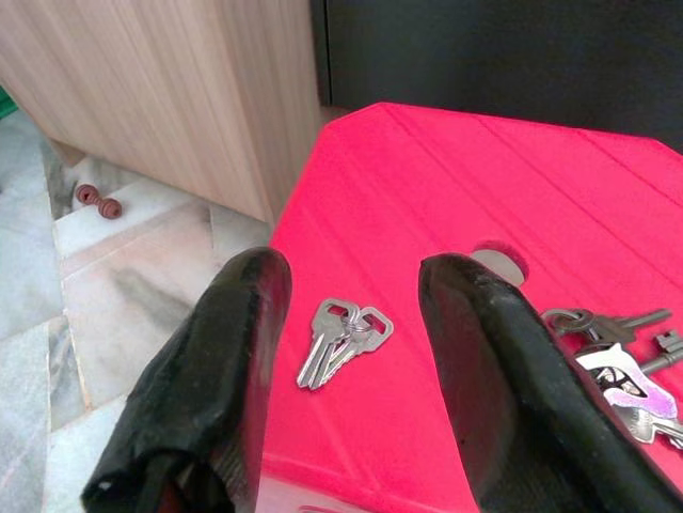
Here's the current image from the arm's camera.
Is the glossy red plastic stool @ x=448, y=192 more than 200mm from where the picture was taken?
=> yes
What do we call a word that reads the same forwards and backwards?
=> A word that reads the same in both directions is called a palindrome.
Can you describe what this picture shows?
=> Two black gripper fingers reach over a bright pinkish-red surface holding a pair of silver keys, with more keys on the right and a marble-look floor on the left.
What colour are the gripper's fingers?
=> The gripper's fingers are black.
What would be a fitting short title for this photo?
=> Keys Between Gripper Fingers
